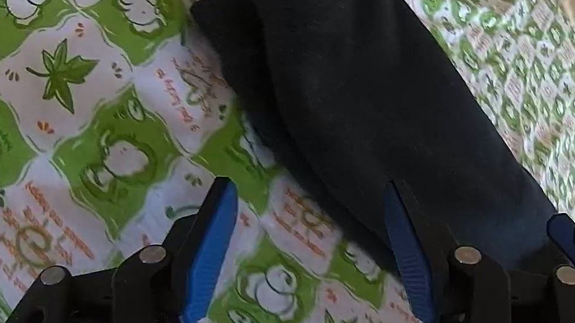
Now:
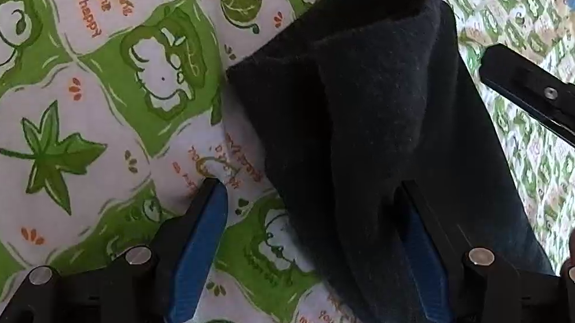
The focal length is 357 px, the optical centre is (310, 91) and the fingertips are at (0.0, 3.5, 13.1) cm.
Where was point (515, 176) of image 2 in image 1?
[490, 108]
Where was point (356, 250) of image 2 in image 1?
[306, 139]
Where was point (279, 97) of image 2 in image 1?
[231, 22]
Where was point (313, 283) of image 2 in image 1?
[275, 174]
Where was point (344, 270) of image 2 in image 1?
[298, 158]
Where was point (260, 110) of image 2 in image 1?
[213, 30]
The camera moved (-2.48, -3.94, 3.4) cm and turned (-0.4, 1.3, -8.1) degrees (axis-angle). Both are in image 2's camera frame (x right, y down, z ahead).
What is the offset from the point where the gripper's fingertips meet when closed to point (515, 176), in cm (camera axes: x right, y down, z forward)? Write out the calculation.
Same point in image 1: (490, 108)
Lens distortion: too large to triangulate
Estimated depth ≈ 29.2 cm
Right of the camera ≈ 19.5 cm
Down from the camera ≈ 8.1 cm
From the fingertips = (right, down, depth) - fingertips = (19.5, 8.1, 29.2) - (0.0, 3.5, 13.1) = (19.5, 4.6, 16.1) cm
If I closed now, would that point be between the fingertips? no
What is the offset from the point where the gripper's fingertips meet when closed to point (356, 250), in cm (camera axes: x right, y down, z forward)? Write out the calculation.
Same point in image 1: (306, 139)
Lens distortion: too large to triangulate
Estimated depth ≈ 11.2 cm
Right of the camera ≈ 1.6 cm
Down from the camera ≈ 5.4 cm
From the fingertips = (right, down, depth) - fingertips = (1.6, 5.4, 11.2) - (0.0, 3.5, 13.1) = (1.6, 1.9, -1.9) cm
If I closed now, would that point be between the fingertips? maybe
